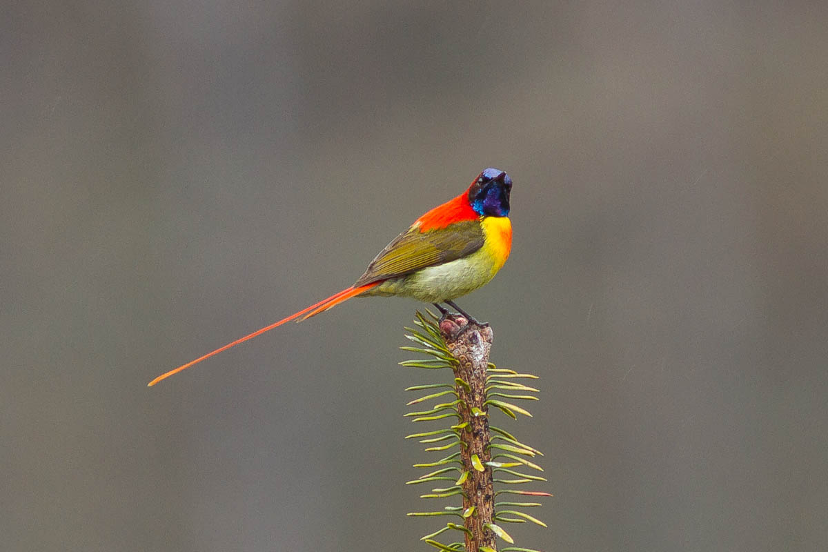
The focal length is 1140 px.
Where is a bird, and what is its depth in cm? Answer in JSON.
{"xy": [428, 257], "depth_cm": 43.0}
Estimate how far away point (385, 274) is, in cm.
41.9
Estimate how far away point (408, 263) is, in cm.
42.5
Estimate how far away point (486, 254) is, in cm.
43.5
